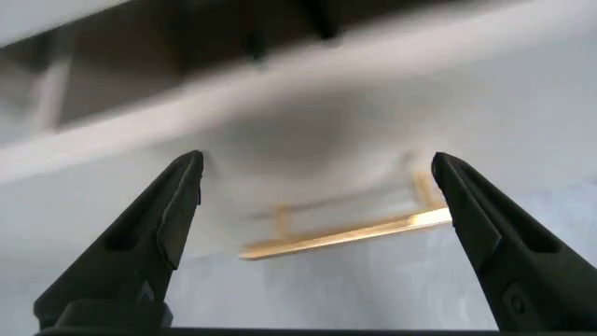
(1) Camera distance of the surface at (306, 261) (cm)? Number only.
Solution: 63.7
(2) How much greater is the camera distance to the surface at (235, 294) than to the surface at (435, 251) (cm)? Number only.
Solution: 9.1
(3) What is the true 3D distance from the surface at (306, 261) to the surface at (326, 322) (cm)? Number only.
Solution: 12.1
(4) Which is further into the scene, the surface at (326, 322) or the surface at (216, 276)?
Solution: surface at (216, 276)
